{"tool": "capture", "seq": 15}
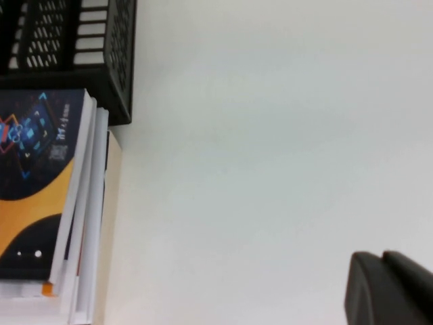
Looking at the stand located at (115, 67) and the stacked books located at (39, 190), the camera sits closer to the stacked books.
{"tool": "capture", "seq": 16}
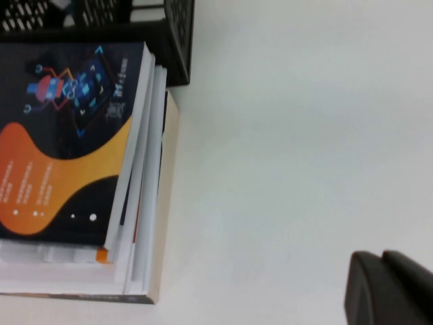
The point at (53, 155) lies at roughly 310 millimeters from the camera.
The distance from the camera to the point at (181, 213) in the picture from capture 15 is 420 millimeters.
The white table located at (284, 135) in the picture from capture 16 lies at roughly 393 millimeters from the camera.
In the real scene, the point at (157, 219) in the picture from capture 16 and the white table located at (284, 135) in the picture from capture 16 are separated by 146 millimeters, point to point.
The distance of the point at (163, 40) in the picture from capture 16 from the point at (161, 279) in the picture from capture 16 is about 209 millimeters.
